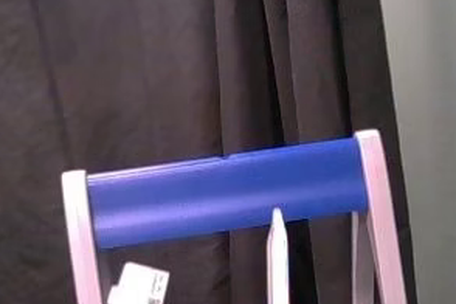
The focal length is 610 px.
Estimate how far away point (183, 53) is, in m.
1.150
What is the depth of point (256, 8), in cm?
104.8
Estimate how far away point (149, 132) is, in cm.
123.6
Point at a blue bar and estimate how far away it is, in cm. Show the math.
Location: (217, 194)
Opposite edges: (91, 213), (361, 173)
Size in the image = sqrt((361 - 91)**2 + (213 - 173)**2) = 273 px
True size ~ 25.6 cm
Depth = focal length * true size / size in the image = 610 * 25.6 / 273 = 57.2 cm
